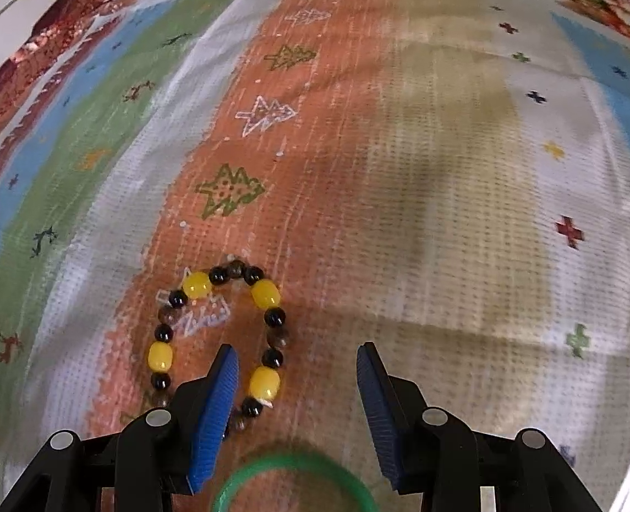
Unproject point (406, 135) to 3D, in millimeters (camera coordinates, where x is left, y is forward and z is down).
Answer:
(-54, 185, -71)

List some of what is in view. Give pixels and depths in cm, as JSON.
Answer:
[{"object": "striped cloth", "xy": [441, 178], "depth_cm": 16.8}]

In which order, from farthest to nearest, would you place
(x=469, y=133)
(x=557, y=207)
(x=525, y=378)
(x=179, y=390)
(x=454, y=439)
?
(x=469, y=133) → (x=557, y=207) → (x=525, y=378) → (x=179, y=390) → (x=454, y=439)

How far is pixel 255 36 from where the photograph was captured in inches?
10.27

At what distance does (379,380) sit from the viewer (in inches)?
3.53

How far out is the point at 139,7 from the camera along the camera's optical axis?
1.264ft

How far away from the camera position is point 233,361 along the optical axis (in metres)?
0.11

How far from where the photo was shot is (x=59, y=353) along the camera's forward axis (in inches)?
6.03

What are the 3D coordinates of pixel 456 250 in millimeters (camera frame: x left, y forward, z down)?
(-67, 150, -3)

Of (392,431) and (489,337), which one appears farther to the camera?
(489,337)

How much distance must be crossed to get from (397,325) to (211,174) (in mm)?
137

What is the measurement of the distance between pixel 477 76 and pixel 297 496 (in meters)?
0.28

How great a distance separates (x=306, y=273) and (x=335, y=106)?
11.5cm

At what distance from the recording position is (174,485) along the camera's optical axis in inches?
2.34

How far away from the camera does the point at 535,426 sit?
0.360ft

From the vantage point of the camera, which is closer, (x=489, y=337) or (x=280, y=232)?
(x=489, y=337)

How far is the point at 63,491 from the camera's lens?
0.04 metres

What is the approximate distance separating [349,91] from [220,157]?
0.317 feet
